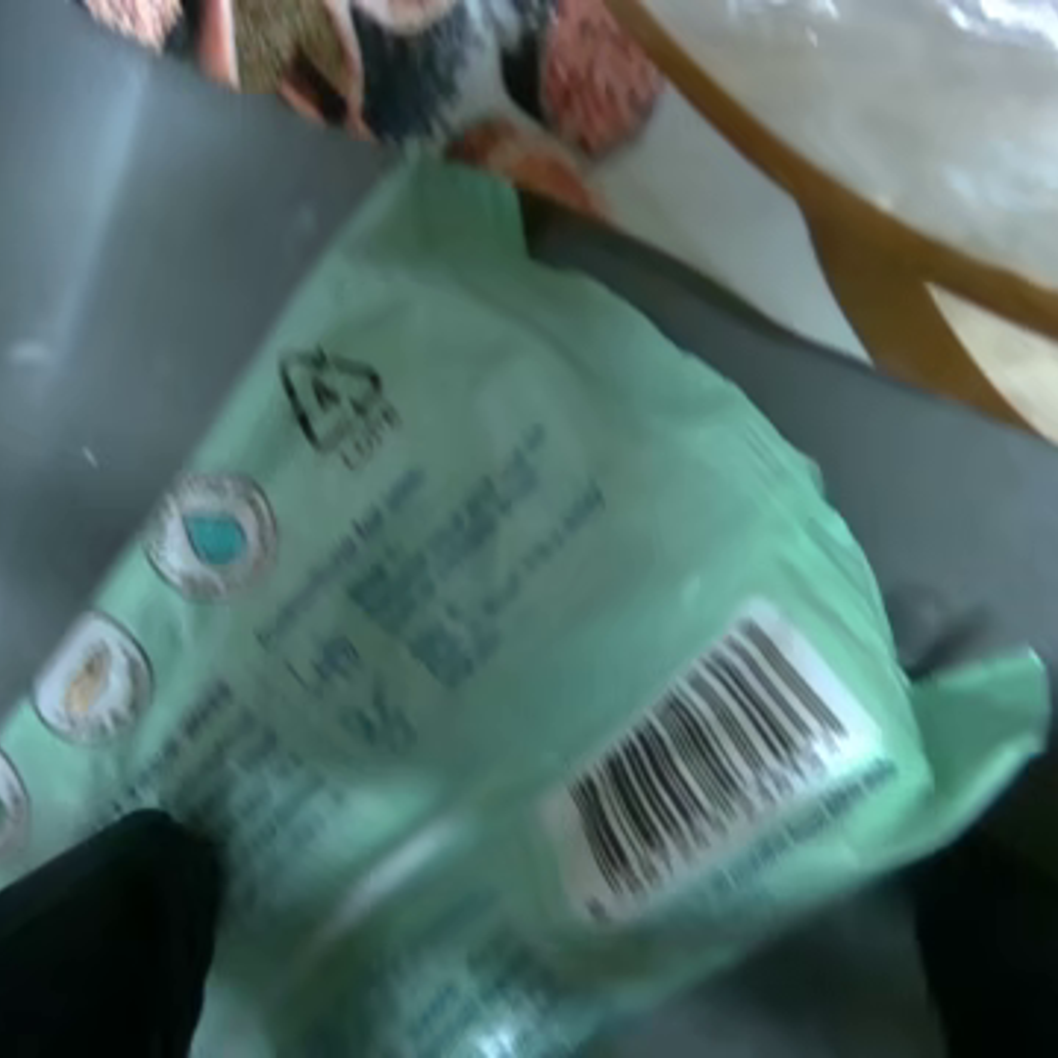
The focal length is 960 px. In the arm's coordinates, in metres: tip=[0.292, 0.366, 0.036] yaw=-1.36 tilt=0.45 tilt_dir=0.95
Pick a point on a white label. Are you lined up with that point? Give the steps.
White label: at (756, 730)
Spot straight below the gripper: (551, 869)
Gap right in the picture ≈ 0.021 m
Gap up in the picture ≈ 0.021 m
Picture right, in the arm's axes = (cos(yaw), sin(yaw)) = (cos(-1.36), sin(-1.36)) = (0.209, -0.978)
Picture up, in the arm's axes = (-sin(yaw), cos(yaw)) = (0.978, 0.209)
Move = gap right · picture right + gap up · picture up = 0.021 · (0.209, -0.978) + 0.021 · (0.978, 0.209) = (0.025, -0.016) m
Target = tip + move = (0.292, 0.366) + (0.025, -0.016) = (0.317, 0.350) m
Distance to move = √(0.025² + (-0.016)²) = 0.030 m
Lined up (within 0.02 m)? 0.030 ≥ 0.02, so no
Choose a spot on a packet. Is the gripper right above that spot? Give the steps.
Packet: at (477, 659)
Spot straight below the gripper: (551, 869)
Gap right in the picture ≈ -0.003 m
Gap up in the picture ≈ 0.024 m
Picture right, in the arm's axes = (cos(yaw), sin(yaw)) = (cos(-1.36), sin(-1.36)) = (0.209, -0.978)
Picture up, in the arm's axes = (-sin(yaw), cos(yaw)) = (0.978, 0.209)
Move = gap right · picture right + gap up · picture up = -0.003 · (0.209, -0.978) + 0.024 · (0.978, 0.209) = (0.023, 0.008) m
Target = tip + move = (0.292, 0.366) + (0.023, 0.008) = (0.315, 0.374) m
Distance to move = √(0.023² + 0.008²) = 0.024 m
Lined up (within 0.02 m)? 0.024 ≥ 0.02, so no
